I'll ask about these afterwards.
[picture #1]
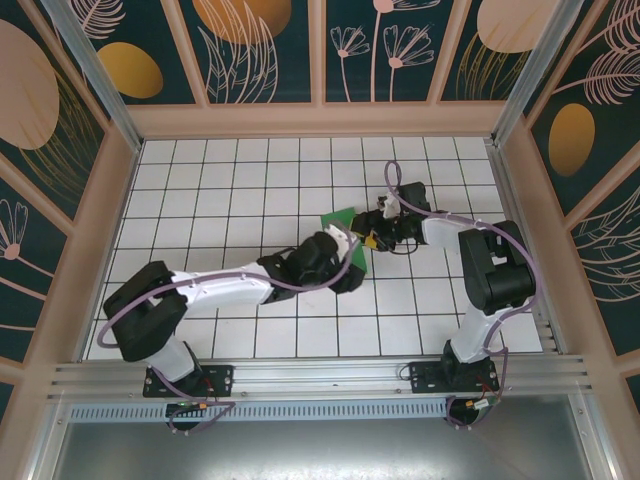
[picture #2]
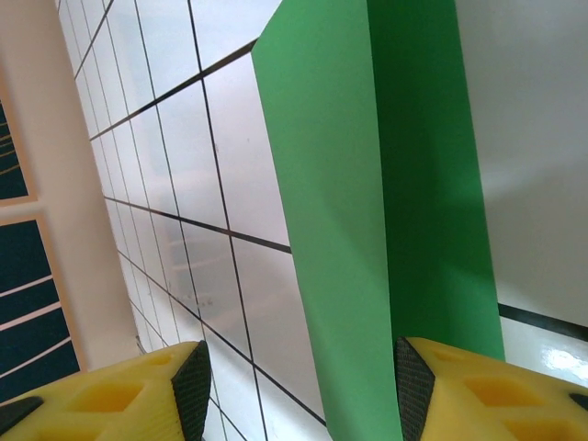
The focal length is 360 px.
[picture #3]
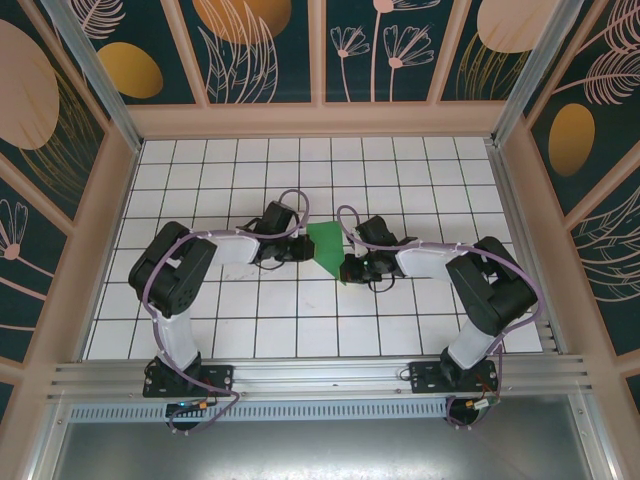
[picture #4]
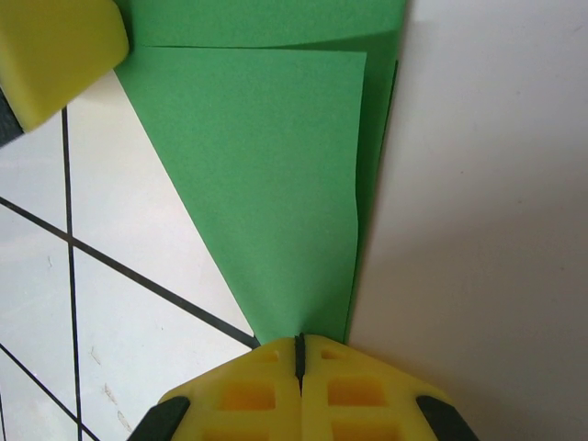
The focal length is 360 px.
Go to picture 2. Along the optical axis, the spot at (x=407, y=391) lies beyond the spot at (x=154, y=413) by 2.1 cm.
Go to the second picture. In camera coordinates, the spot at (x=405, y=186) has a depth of 8.8 cm.
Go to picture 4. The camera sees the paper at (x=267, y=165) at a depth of 8.7 cm.
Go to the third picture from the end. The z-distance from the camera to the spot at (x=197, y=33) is 21.1 cm.
